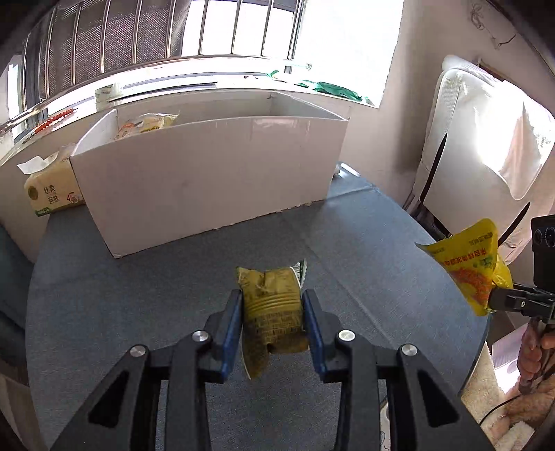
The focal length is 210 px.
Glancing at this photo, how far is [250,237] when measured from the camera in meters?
0.229

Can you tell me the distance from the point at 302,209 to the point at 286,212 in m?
0.024

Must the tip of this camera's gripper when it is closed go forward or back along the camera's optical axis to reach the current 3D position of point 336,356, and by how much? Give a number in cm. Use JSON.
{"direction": "back", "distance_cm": 6.0}

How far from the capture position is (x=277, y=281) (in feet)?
0.363

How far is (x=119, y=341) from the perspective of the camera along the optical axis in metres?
0.127

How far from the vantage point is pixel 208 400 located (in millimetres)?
115

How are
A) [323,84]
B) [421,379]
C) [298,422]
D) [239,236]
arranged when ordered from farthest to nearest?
[323,84], [239,236], [298,422], [421,379]

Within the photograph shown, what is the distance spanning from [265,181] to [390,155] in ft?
2.593

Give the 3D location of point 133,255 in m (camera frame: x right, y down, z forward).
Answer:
(-0.146, 0.016, 0.188)

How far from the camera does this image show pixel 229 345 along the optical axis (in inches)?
3.05

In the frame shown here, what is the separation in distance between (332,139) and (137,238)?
0.236m

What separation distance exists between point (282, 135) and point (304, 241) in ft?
0.379

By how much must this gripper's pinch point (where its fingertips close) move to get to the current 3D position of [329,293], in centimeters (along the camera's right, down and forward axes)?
(5.3, 1.5, 6.2)

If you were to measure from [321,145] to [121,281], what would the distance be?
0.255 m

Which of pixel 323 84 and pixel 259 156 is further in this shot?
pixel 323 84

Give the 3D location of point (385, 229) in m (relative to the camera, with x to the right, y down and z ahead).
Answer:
(0.158, -0.015, 0.274)

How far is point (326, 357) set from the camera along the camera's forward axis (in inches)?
2.75

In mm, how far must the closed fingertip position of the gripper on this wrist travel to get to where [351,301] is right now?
98

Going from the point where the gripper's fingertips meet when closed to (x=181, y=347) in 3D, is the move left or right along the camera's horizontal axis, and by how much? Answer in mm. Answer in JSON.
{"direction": "left", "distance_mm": 35}

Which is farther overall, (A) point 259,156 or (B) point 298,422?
(A) point 259,156

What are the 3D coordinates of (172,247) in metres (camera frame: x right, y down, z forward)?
(-0.104, 0.007, 0.204)

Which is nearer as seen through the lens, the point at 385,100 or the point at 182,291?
the point at 182,291

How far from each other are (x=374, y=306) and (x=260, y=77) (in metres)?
0.928

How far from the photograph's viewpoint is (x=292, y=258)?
0.217 metres

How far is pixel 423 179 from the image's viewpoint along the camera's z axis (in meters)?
0.674

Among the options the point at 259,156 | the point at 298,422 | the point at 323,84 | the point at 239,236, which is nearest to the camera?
the point at 298,422

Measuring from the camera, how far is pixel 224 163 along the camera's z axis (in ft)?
0.582
